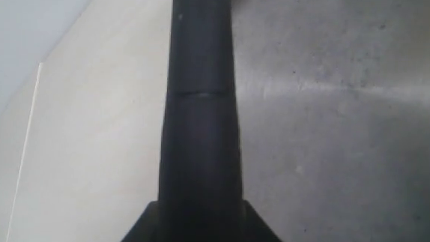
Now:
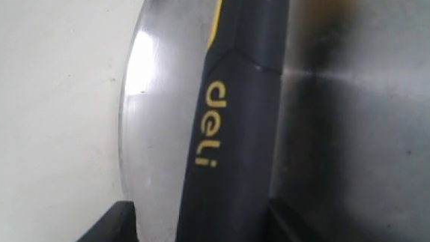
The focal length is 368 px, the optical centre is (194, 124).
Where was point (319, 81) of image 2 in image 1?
[356, 94]
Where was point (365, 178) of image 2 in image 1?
[397, 172]
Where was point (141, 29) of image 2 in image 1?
hidden
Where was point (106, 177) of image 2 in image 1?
hidden
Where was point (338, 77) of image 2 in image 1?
[372, 90]
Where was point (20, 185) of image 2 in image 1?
[85, 199]
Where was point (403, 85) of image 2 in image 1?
[427, 93]
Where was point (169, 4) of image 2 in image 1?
hidden
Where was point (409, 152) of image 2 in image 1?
out of view
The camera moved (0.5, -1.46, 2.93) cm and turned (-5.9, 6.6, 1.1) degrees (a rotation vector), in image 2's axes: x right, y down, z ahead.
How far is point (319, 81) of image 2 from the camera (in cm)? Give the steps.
Same point in image 1: (356, 94)
Lens distortion: small
Without the rotation = (356, 94) rotated by (5.9, -6.6, -1.1) degrees = (309, 55)
Parallax in y = 55 - 81 = -26 px
Pixels from centre = 55 - 124 = -69 px
Depth = (focal length · move down - pixels from centre · move ahead) / parallax = (368 · (-1.46) - (-69) · 2.93) / (-26) = (-537.28 - (-202.17)) / (-26) = -335.11 / (-26) = 12.9 cm
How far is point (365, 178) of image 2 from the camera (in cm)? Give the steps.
Same point in image 1: (397, 172)
Lens distortion: small
Without the rotation = (397, 172) rotated by (5.9, -6.6, -1.1) degrees = (344, 129)
Parallax in y = 129 - 178 = -49 px
Pixels from centre = 129 - 124 = 5 px
Depth = (focal length · move down - pixels from centre · move ahead) / parallax = (368 · (-1.46) - 5 · 2.93) / (-49) = (-537.28 - 14.65) / (-49) = -551.93 / (-49) = 11.3 cm
